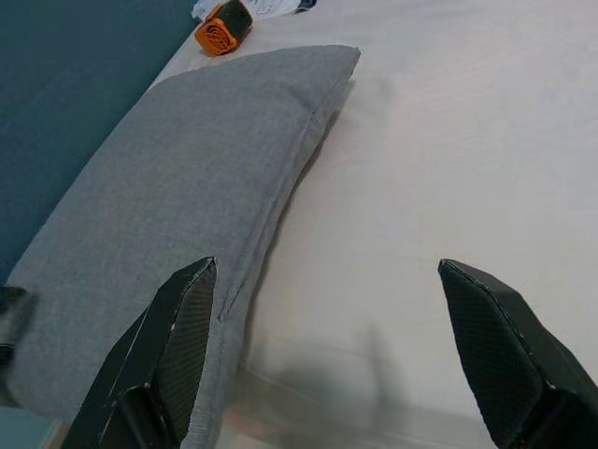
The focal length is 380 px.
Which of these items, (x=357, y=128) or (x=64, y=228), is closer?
(x=64, y=228)

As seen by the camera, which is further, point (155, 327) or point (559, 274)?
point (559, 274)

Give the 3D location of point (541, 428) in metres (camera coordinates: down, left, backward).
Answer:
(0.038, -0.044, -0.069)

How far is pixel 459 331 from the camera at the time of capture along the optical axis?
10.1cm

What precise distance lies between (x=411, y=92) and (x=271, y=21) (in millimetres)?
423

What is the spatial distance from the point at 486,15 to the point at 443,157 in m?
0.236

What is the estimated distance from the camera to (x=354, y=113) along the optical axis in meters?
0.410

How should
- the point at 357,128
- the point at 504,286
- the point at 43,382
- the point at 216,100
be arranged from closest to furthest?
the point at 504,286 < the point at 43,382 < the point at 216,100 < the point at 357,128

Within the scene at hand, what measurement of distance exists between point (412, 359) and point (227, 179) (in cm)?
17.2

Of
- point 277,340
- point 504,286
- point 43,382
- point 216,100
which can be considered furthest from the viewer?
point 216,100

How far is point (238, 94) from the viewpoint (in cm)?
33.3

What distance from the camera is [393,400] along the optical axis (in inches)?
9.21

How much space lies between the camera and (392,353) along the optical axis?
24.7 cm

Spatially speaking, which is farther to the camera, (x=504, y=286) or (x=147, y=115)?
(x=147, y=115)

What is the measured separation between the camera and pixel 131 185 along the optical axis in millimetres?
284

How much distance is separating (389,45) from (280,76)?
0.672ft

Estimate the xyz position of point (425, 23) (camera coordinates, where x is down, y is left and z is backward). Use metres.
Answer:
(-0.249, -0.160, -0.477)

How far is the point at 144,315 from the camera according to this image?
0.080 metres

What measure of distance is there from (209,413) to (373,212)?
0.637 ft

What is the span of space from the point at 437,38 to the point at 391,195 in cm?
24.4

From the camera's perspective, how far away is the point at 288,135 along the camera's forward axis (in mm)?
308

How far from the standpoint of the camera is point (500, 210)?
0.908 ft

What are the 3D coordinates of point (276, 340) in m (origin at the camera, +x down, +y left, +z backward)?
(0.088, 0.017, -0.280)
